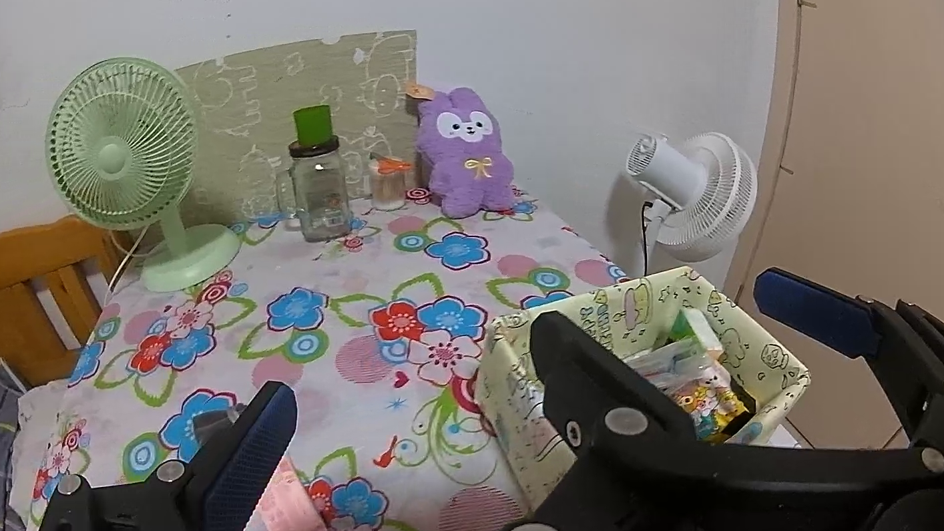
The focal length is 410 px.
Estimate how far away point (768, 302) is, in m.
0.124
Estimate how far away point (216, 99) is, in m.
0.528
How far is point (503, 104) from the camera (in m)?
0.704
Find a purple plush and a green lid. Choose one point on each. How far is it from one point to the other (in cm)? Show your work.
Purple plush: at (458, 137), depth ≈ 59.9 cm
Green lid: at (314, 119), depth ≈ 49.2 cm
Offset in the image plane ≈ 19.0 cm
Depth offset = 59.9 − 49.2 = 10.7 cm
Distance = √(offset in the image plane² + depth offset²) = √(19.0² + 10.7²) = 21.8 cm
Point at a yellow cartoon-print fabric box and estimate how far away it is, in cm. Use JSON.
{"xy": [629, 315], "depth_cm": 30.6}
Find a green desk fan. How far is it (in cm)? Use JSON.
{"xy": [121, 134], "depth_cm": 31.9}
